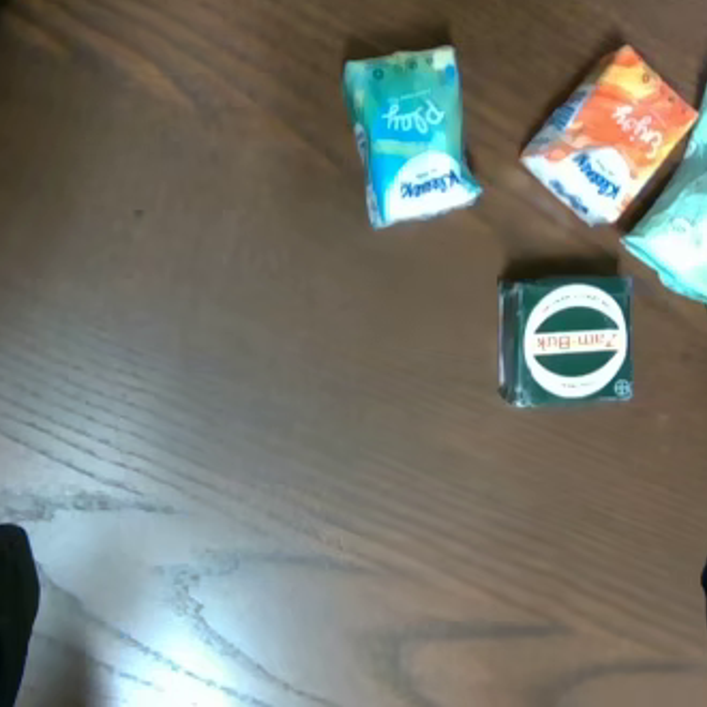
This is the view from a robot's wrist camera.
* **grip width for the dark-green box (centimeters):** 6.7
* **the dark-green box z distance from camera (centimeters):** 34.1
